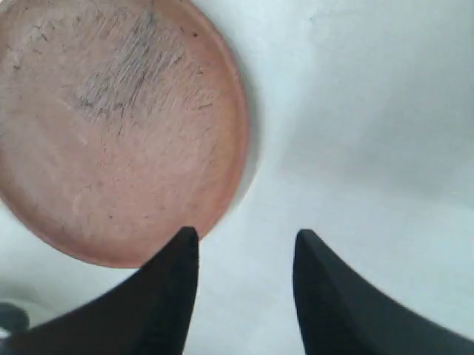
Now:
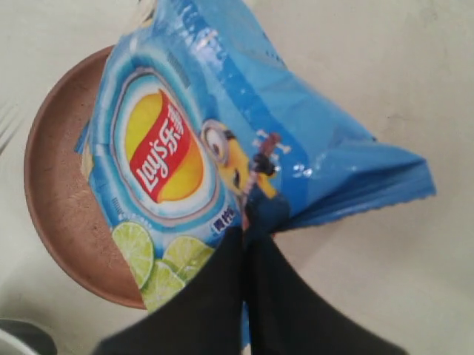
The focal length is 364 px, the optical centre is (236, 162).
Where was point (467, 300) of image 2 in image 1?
[427, 205]
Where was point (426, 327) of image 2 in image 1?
[386, 240]
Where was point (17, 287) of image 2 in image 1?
out of view
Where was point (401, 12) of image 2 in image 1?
out of view
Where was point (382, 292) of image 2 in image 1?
[333, 214]
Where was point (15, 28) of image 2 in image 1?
out of view
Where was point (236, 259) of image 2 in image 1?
on the gripper
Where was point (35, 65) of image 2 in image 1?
out of view
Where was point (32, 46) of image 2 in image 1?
out of view
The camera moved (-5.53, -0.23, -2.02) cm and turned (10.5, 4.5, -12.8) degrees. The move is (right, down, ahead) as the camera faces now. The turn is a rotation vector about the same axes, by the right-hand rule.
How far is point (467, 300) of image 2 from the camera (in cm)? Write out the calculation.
In image 1: (427, 205)
Lens distortion: small
Without the rotation = (427, 205) rotated by (-10.5, -4.5, 12.8) degrees = (379, 311)
Disparity in x = 379 - 467 = -88 px
Pixels from centre = 379 - 236 = 143 px
Depth = (focal length · move right - pixels from centre · move ahead) / disparity = (364 · (-5.53) - 143 · (-2.02)) / (-88) = (-2012.92 - (-288.86)) / (-88) = -1724.06 / (-88) = 19.6 cm
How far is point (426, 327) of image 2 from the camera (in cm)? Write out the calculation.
In image 1: (386, 240)
Lens distortion: small
Without the rotation = (386, 240) rotated by (-10.5, -4.5, 12.8) degrees = (333, 340)
Disparity in x = 333 - 426 = -93 px
Pixels from centre = 333 - 236 = 97 px
Depth = (focal length · move right - pixels from centre · move ahead) / disparity = (364 · (-5.53) - 97 · (-2.02)) / (-93) = (-2012.92 - (-195.94)) / (-93) = -1816.98 / (-93) = 19.5 cm
